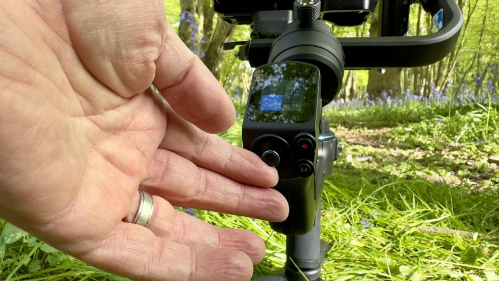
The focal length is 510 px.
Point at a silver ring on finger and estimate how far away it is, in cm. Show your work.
Pixel: (144, 209)
Opposite edges: (141, 225), (147, 192)
Apparent size = √((147 − 141)² + (225 − 192)²) = 34 px
True size ≈ 2.1 cm
Depth = focal length × true size ÷ apparent size = 510 × 2.1 ÷ 34 = 31.5 cm
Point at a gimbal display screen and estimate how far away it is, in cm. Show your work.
Pixel: (283, 93)
Opposite edges: (246, 109), (318, 79)
Apparent size = √((318 − 246)² + (109 − 79)²) = 78 px
True size ≈ 5.0 cm
Depth = focal length × true size ÷ apparent size = 510 × 5.0 ÷ 78 = 32.7 cm
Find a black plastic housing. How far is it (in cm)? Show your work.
Pixel: (289, 161)
Opposite edges: (281, 63), (300, 233)
Apparent size = √((300 − 281)² + (233 − 63)²) = 171 px
True size ≈ 10.7 cm
Depth = focal length × true size ÷ apparent size = 510 × 10.7 ÷ 171 = 31.9 cm
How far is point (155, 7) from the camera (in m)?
0.298
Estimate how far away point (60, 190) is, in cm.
26.1
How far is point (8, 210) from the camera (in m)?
0.251
